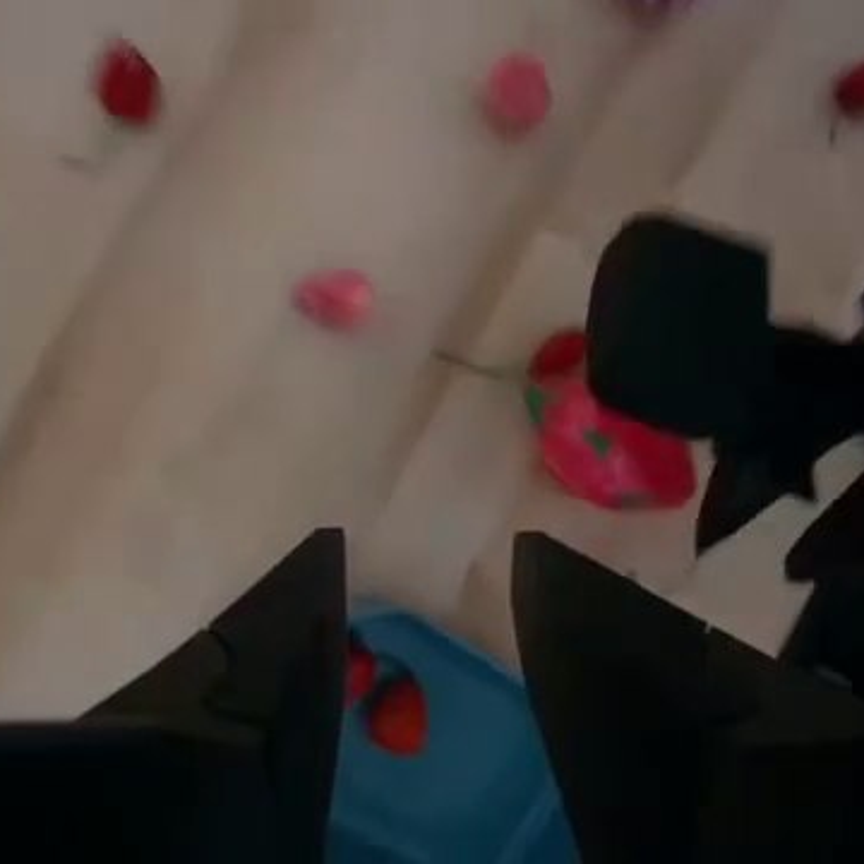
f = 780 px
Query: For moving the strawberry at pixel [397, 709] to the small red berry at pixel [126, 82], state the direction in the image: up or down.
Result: up
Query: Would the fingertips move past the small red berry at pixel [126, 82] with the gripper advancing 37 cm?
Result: yep
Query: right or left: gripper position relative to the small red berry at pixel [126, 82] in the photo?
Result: right
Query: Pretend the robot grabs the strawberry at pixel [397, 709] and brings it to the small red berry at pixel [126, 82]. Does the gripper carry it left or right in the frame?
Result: left
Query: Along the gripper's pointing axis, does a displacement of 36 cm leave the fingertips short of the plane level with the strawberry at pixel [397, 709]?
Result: nope
